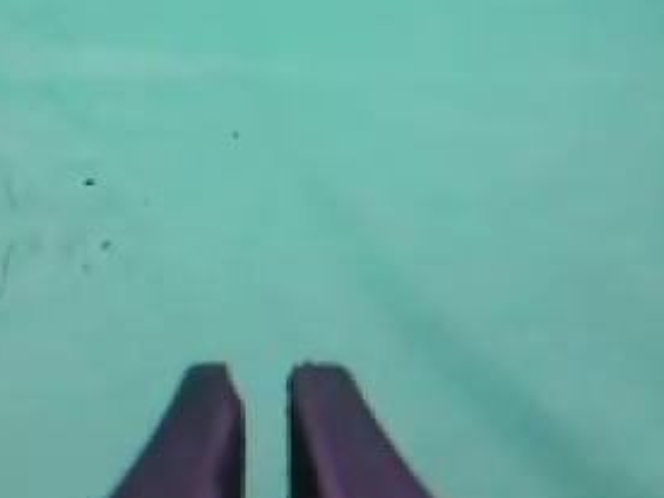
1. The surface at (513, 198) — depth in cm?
34.7
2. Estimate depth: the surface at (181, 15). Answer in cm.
41.3
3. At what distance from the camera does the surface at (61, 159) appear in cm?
35.5
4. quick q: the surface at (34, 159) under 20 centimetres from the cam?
No.
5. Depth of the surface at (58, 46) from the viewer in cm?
39.8
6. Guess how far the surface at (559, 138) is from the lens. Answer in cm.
36.7
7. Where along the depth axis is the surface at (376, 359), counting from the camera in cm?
30.2
